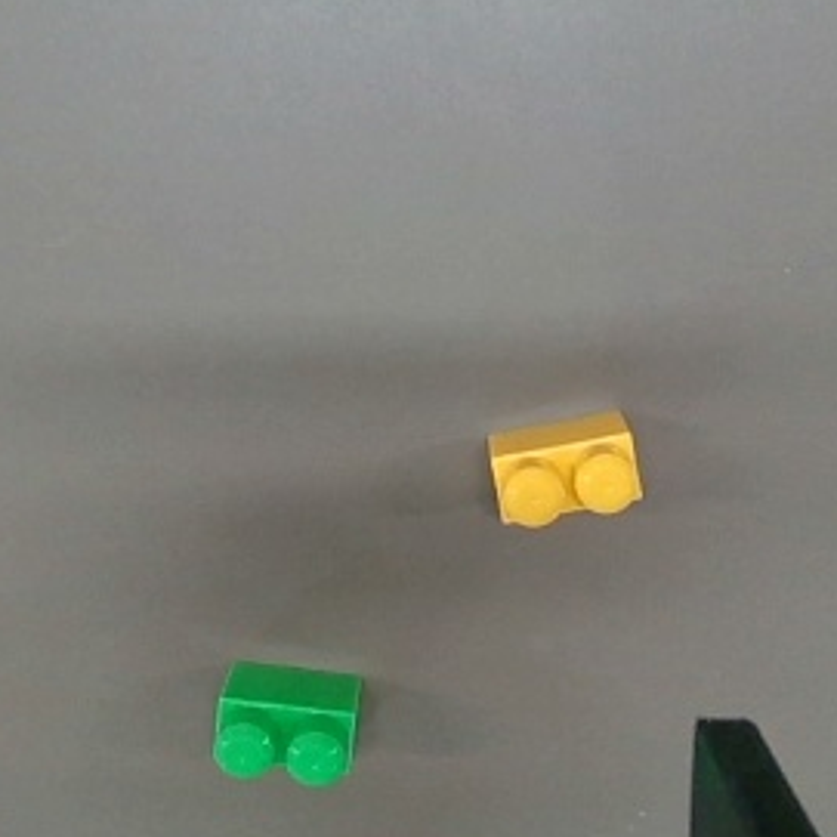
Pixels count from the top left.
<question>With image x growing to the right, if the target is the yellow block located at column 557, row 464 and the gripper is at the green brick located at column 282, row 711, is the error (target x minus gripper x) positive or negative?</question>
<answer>positive</answer>
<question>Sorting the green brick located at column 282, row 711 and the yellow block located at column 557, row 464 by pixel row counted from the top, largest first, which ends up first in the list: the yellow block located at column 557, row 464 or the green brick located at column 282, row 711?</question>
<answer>the green brick</answer>
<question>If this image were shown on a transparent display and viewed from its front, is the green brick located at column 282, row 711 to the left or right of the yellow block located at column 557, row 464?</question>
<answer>left</answer>
